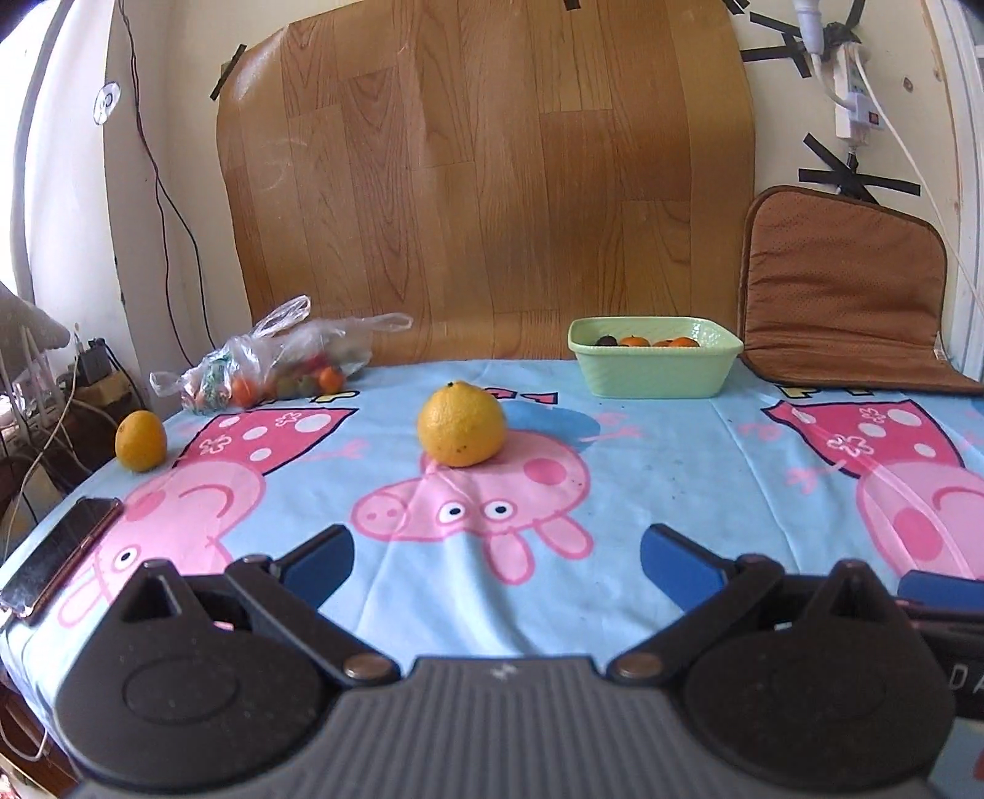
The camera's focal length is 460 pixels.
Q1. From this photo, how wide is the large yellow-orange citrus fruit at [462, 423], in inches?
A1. 2.5 inches

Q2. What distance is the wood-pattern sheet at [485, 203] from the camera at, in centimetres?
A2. 52.8 centimetres

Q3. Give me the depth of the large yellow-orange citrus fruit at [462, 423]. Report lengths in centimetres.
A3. 31.4 centimetres

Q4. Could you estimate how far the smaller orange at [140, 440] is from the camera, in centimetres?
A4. 35.5 centimetres

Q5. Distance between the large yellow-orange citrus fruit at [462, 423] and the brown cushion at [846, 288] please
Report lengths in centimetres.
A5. 54.5 centimetres

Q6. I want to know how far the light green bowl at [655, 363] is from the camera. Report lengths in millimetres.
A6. 394 millimetres

